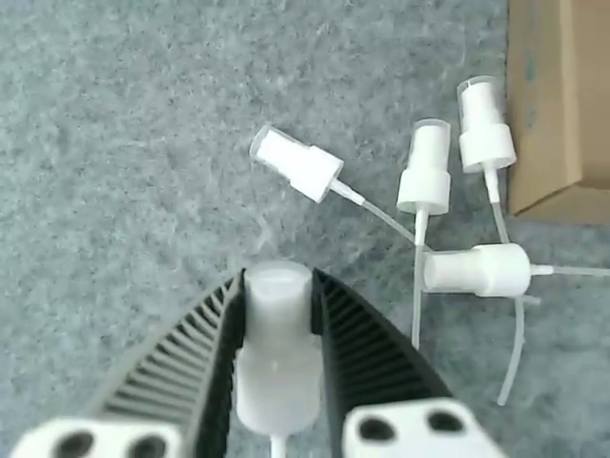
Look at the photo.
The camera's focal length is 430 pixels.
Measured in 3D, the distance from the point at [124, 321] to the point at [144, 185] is 68 millimetres.
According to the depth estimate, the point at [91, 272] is 211 millimetres from the camera.
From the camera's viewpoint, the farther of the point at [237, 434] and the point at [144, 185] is the point at [144, 185].
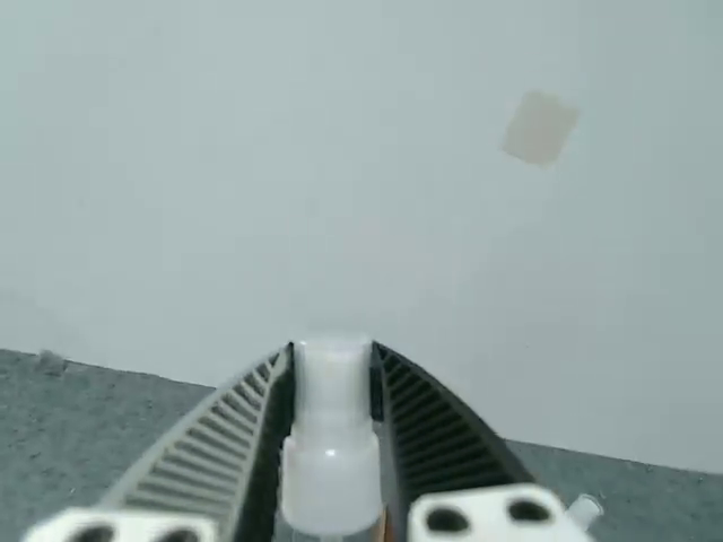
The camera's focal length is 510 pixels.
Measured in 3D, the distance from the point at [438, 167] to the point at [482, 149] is 46 millimetres.
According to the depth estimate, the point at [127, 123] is 468 millimetres from the camera.
